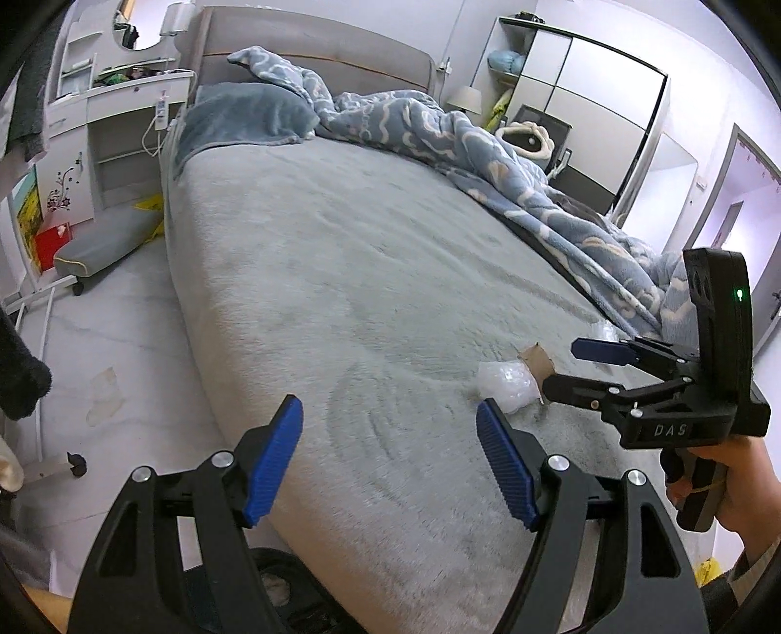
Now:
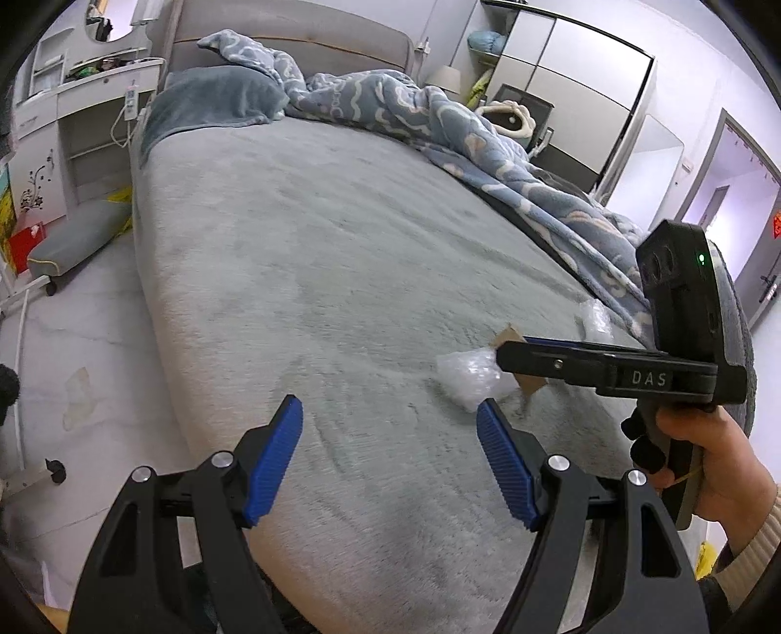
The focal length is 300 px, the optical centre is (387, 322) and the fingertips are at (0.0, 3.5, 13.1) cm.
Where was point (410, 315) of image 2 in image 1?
[446, 332]
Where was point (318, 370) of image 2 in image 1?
[372, 376]
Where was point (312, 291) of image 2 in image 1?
[362, 309]
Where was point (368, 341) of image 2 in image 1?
[412, 353]
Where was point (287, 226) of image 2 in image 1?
[334, 249]
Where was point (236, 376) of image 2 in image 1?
[298, 379]
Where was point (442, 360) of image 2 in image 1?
[483, 367]
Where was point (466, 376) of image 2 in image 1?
[503, 382]
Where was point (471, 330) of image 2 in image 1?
[497, 346]
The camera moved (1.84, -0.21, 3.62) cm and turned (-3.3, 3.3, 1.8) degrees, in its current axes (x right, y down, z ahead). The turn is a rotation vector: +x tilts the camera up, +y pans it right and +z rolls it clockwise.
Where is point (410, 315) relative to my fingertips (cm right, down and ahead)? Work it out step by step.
In image 1: (446, 332)
Lens distortion: too large to triangulate
Depth ≈ 22.0 cm
Right of the camera = (x - centre x) * depth / focal length = (410 - 387) * 22.0 / 300 = 1.7 cm
Down from the camera = (y - centre y) * depth / focal length = (315 - 322) * 22.0 / 300 = -0.5 cm
Offset = (right, down, depth) - fingertips = (1.7, -0.5, 22.0) - (0.0, 3.5, 13.1) = (1.7, -4.0, 8.9) cm
Between the fingers? no
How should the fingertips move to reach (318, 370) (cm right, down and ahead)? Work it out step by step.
In image 1: (372, 376)
Lens distortion: small
With the camera's turn undone = (372, 376) rotated by (3.3, -3.3, -1.8) degrees = (356, 359)
Disparity in x = 356 - 318 = 38 px
Pixels from centre = 356 - 387 = -31 px
Depth = (focal length * move right - pixels from centre * move ahead) / disparity = (300 * 1.84 - (-31) * 3.62) / 38 = (552 - (-112.22)) / 38 = 664.22 / 38 = 17.5 cm
Right of the camera = (x - centre x) * depth / focal length = (318 - 387) * 17.5 / 300 = -4.0 cm
Down from the camera = (y - centre y) * depth / focal length = (370 - 322) * 17.5 / 300 = 2.8 cm
Offset = (right, down, depth) - fingertips = (-4.0, 2.8, 17.5) - (0.0, 3.5, 13.1) = (-4.0, -0.7, 4.4) cm
Between the fingers? no
